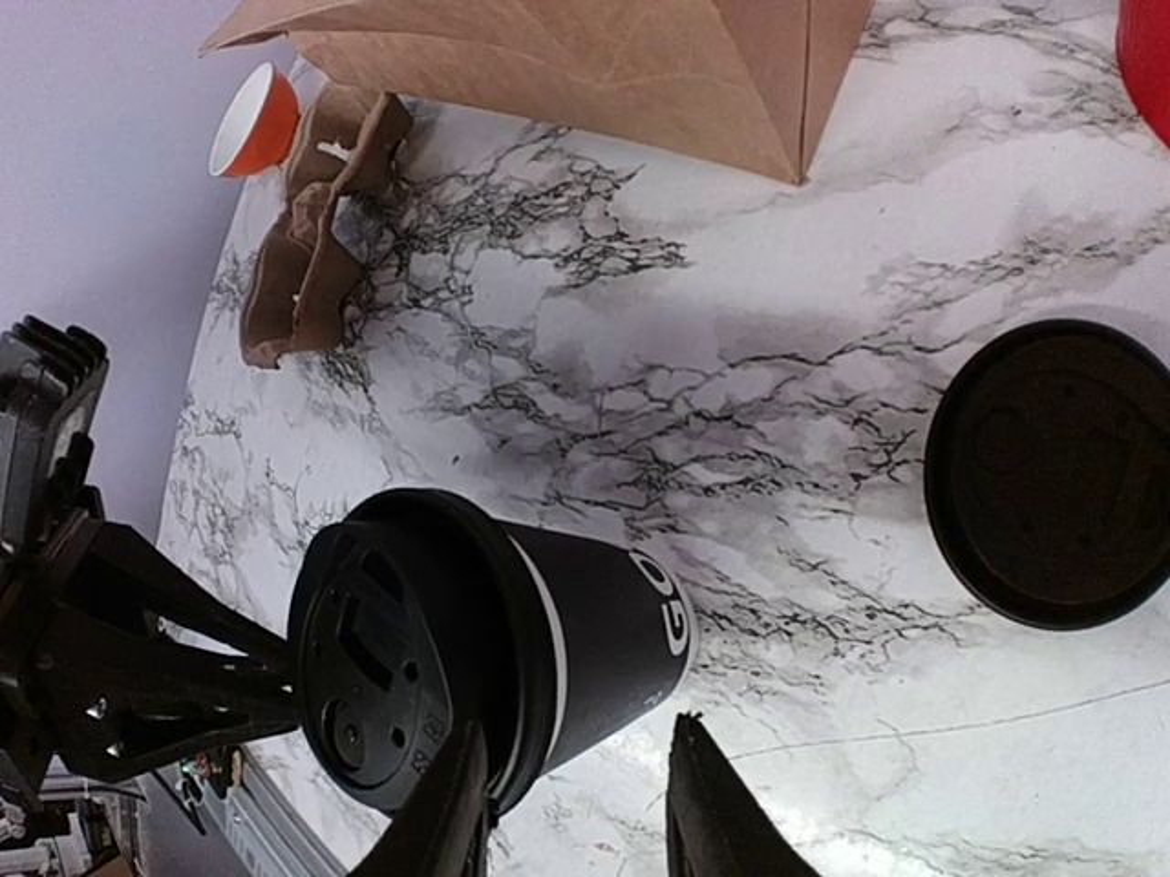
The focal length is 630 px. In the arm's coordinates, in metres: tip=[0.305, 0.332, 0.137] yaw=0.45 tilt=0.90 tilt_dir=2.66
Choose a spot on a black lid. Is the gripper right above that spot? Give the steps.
Black lid: pixel (1050, 433)
Where the gripper would land: (800, 654)
Error right in the picture ≈ 0.085 m
Error up in the picture ≈ 0.058 m
Picture right, in the arm's axes = (cos(yaw), sin(yaw)) = (cos(0.45), sin(0.45)) = (0.900, 0.435)
Picture up, in the arm's axes = (-sin(yaw), cos(yaw)) = (-0.435, 0.900)
Move = error right × picture right + error up × picture up = 0.085 × (0.900, 0.435) + 0.058 × (-0.435, 0.900) = (0.051, 0.089) m
Target = tip + move = (0.305, 0.332) + (0.051, 0.089) = (0.356, 0.421) m
Length of the move = √(0.051² + 0.089²) = 0.103 m
Lined up (within 0.02 m)? 0.103 ≥ 0.02, so no
